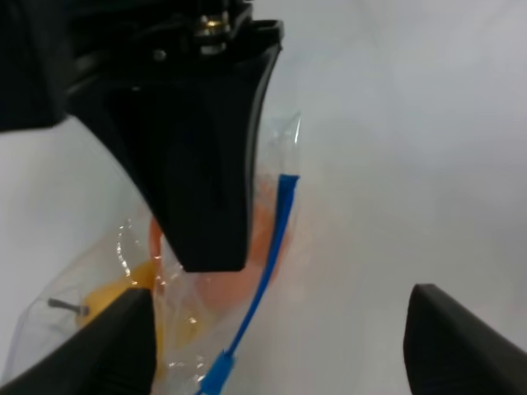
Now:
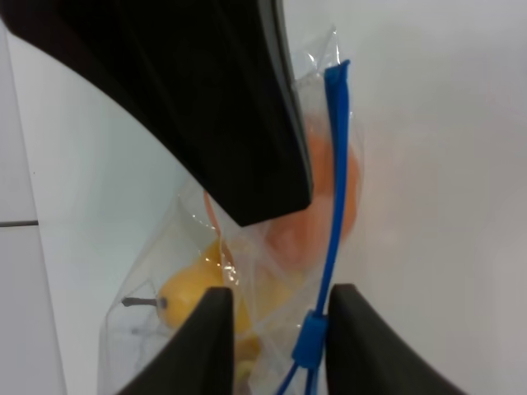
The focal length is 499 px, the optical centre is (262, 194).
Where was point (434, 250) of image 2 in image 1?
[330, 319]
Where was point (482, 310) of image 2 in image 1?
[357, 380]
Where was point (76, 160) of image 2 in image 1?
[16, 150]
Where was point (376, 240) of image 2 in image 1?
[284, 299]
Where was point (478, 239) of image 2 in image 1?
[367, 319]
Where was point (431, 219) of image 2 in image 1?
[333, 291]
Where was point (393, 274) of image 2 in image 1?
[291, 332]
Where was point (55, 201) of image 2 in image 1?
out of view
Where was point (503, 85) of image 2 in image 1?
[414, 197]
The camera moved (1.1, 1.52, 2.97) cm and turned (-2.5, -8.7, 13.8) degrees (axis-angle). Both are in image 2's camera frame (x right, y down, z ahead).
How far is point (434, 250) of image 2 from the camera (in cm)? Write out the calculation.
Same point in image 1: (330, 319)
Lens distortion: small
Without the rotation = (330, 319) rotated by (2.5, 8.7, -13.8) degrees = (434, 271)
Disparity in y = 271 - 250 = 21 px
Pixels from centre = 271 - 194 = 77 px
Depth = (focal length * move down - pixels from centre * move ahead) / disparity = (499 * 1.52 - 77 * 2.97) / 21 = (758.48 - 228.69) / 21 = 529.79 / 21 = 25.2 cm
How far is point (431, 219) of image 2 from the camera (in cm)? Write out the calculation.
Same point in image 1: (333, 291)
Lens distortion: small
Without the rotation = (333, 291) rotated by (2.5, 8.7, -13.8) degrees = (431, 242)
Disparity in y = 242 - 219 = 23 px
Pixels from centre = 242 - 194 = 48 px
Depth = (focal length * move down - pixels from centre * move ahead) / disparity = (499 * 1.52 - 48 * 2.97) / 23 = (758.48 - 142.56) / 23 = 615.92 / 23 = 26.8 cm
